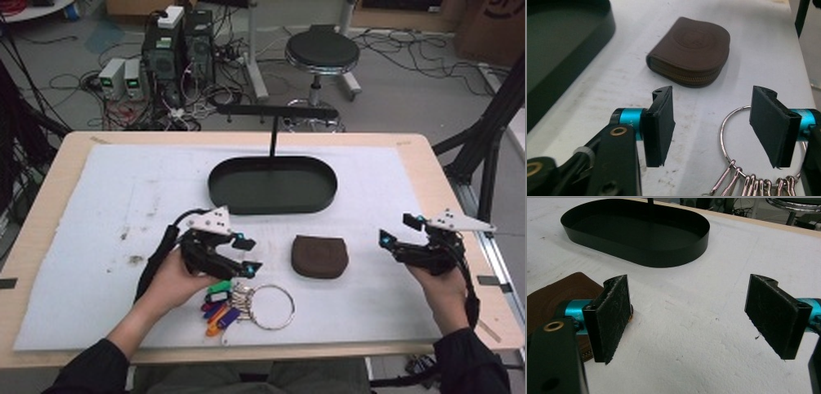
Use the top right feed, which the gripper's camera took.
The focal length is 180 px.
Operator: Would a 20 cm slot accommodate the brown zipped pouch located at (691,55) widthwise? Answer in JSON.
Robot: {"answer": true}
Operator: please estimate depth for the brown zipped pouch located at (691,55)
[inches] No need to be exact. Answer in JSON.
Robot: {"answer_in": 8}
